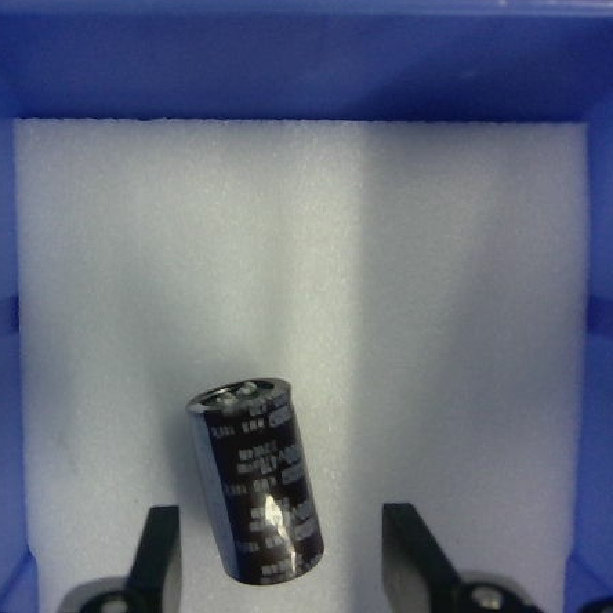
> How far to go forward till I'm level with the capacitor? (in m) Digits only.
0.015
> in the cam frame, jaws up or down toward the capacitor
up
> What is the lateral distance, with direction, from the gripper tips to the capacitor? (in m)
left by 0.008
